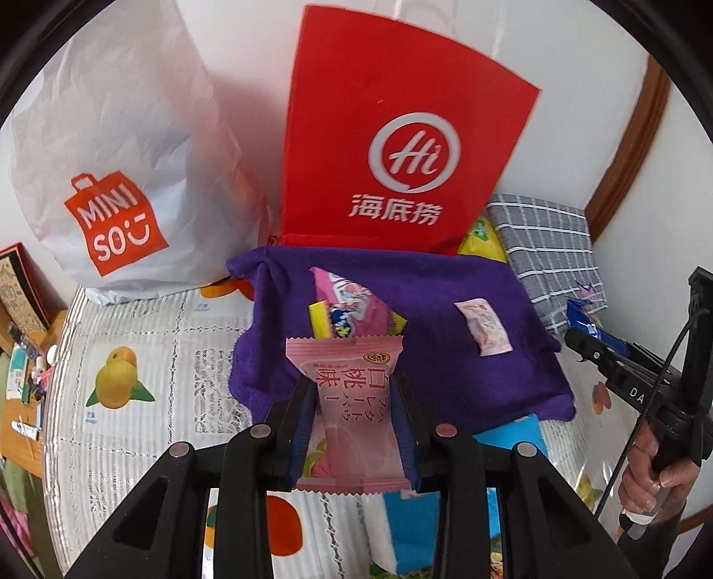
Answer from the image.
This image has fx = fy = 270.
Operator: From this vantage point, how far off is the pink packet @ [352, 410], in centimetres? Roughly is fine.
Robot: 11 cm
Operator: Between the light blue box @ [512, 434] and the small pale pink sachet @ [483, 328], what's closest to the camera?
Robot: the light blue box
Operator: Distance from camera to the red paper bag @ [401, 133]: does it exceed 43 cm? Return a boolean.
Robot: false
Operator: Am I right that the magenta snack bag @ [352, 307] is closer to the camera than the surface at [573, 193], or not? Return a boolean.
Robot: true
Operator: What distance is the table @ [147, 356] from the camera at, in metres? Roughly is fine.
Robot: 0.20 m
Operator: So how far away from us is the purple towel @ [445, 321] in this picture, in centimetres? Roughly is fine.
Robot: 29 cm
